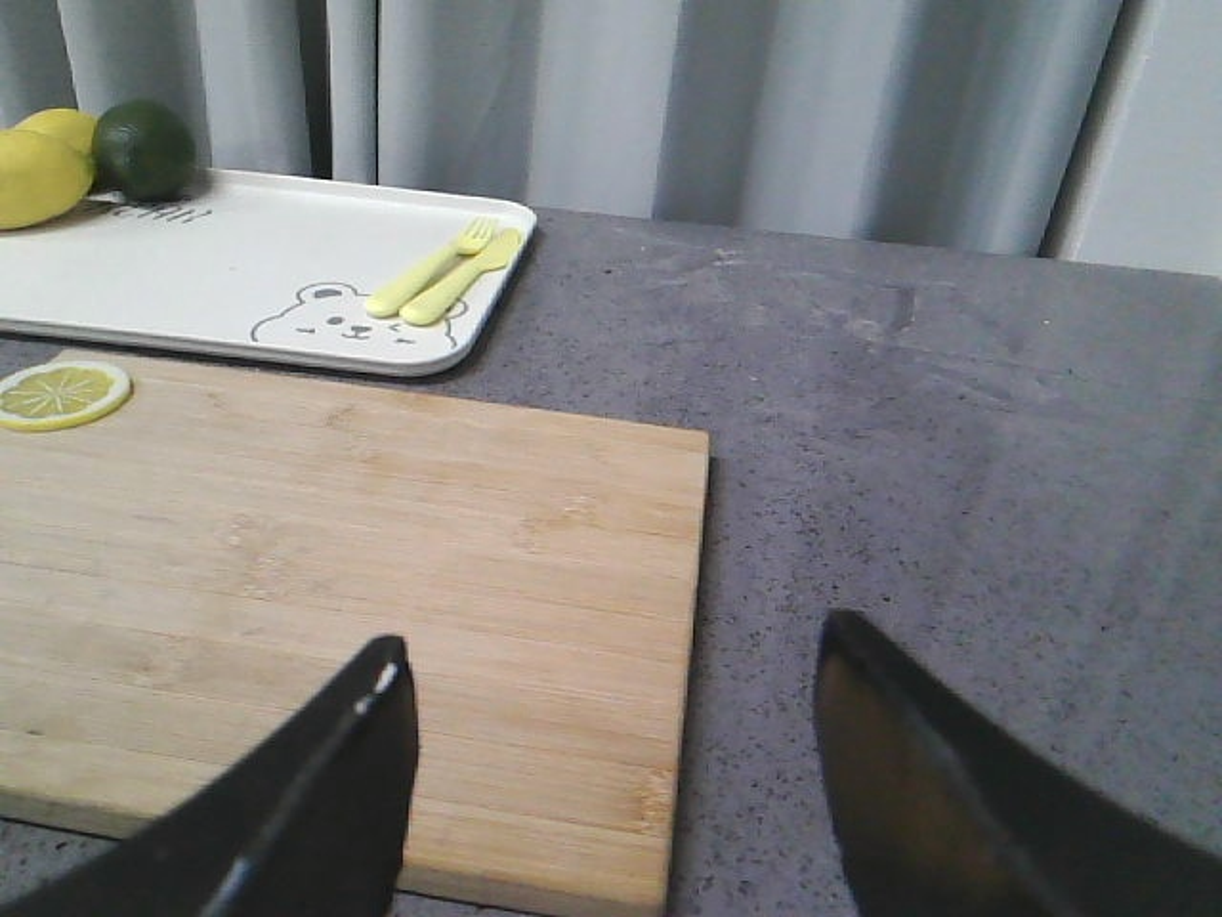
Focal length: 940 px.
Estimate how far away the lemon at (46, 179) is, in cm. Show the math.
True size ~ 5.2 cm
Endpoints: (46, 136), (46, 218)
Size in pixels = 218 - 136 = 82 px
Depth = focal length * true size / size in pixels = 940 * 5.2 / 82 = 59.6 cm
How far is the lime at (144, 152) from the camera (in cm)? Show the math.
True size ~ 6.7 cm
Endpoints: (144, 100), (144, 199)
Size in pixels = 199 - 100 = 99 px
Depth = focal length * true size / size in pixels = 940 * 6.7 / 99 = 63.6 cm
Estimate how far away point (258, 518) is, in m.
0.370
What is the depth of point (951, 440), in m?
0.485
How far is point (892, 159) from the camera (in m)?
0.714
